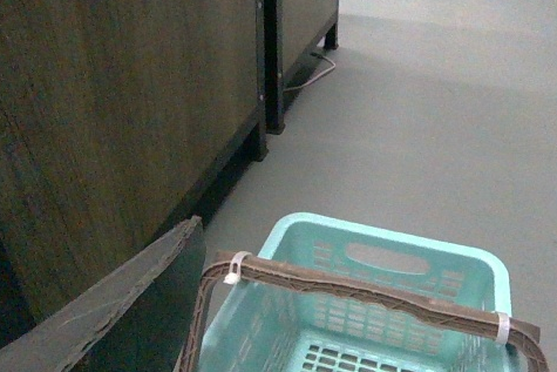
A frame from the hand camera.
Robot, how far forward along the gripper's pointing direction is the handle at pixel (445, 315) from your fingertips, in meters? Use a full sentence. The forward offset of the handle at pixel (445, 315) from the gripper's fingertips along the gripper's axis is 0.174 m.
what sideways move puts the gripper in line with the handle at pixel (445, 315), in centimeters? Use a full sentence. To be in line with the handle at pixel (445, 315), the fingertips should slide 6.8 cm to the right.
